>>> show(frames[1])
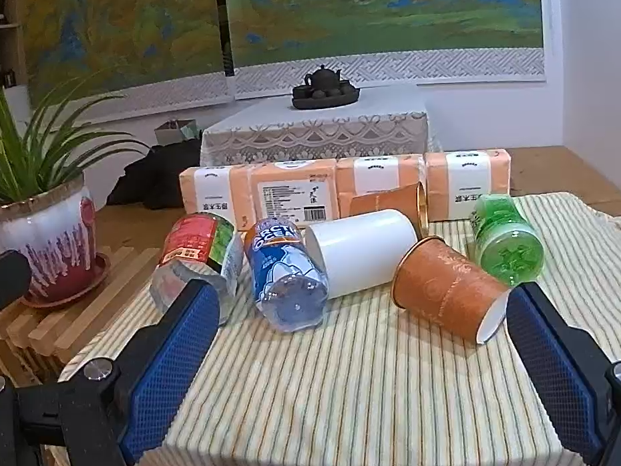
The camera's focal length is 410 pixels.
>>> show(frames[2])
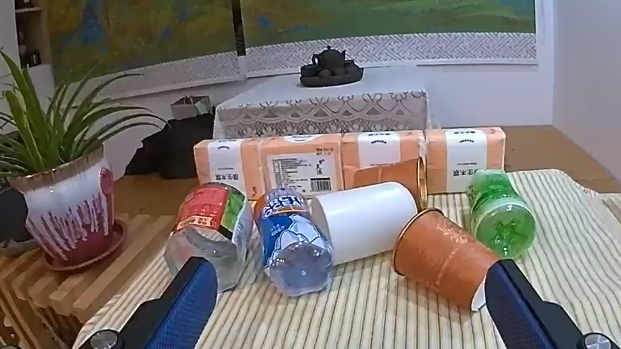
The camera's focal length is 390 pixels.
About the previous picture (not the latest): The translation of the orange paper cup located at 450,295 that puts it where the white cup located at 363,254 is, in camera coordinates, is 6.7 cm left, 2.1 cm up and 6.8 cm forward.
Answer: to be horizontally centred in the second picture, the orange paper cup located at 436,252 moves left.
